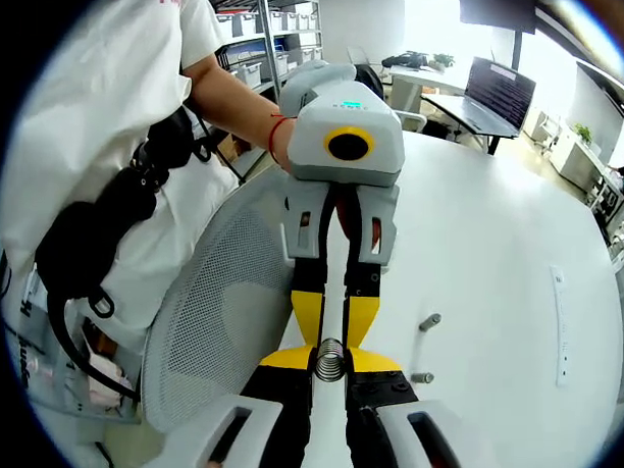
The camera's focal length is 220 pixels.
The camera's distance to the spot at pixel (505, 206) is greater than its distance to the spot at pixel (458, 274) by 7.8 cm.
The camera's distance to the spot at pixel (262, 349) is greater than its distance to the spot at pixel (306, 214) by 16.0 cm.
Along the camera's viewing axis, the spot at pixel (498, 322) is 24.9 cm out.
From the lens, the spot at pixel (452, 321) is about 27.4 cm away.
